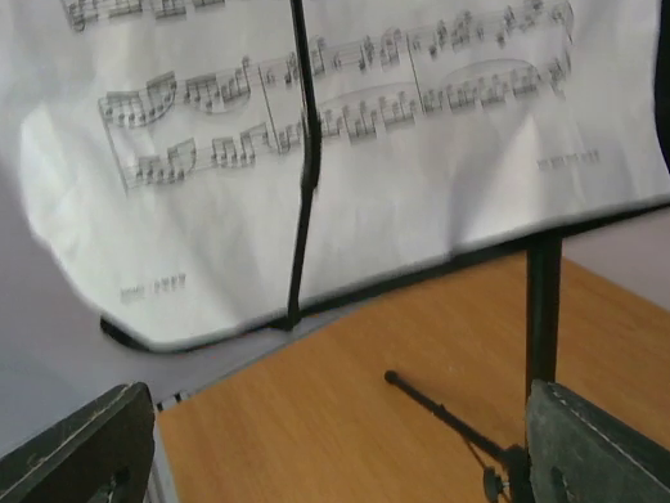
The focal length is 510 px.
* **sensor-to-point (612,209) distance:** 174 mm
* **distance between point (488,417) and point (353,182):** 567 mm
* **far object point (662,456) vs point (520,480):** point (520,480)
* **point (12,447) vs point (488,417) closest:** point (488,417)
